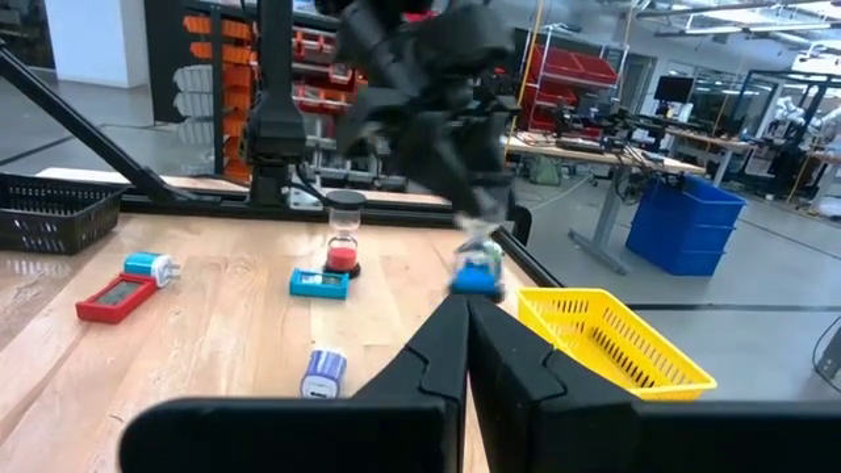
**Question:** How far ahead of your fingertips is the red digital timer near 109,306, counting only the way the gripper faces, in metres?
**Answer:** 0.23

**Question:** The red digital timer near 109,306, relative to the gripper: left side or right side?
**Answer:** left

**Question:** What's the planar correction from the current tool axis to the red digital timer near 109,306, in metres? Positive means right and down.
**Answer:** (-0.29, 0.13)

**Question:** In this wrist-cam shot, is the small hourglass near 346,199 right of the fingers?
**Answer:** No.

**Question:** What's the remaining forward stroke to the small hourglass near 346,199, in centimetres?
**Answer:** 40

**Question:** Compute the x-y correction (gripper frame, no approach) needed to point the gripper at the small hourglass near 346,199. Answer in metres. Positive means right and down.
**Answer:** (-0.10, 0.08)

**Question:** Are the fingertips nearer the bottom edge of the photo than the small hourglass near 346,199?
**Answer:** Yes.

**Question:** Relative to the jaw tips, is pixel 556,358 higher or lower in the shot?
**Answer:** Lower.

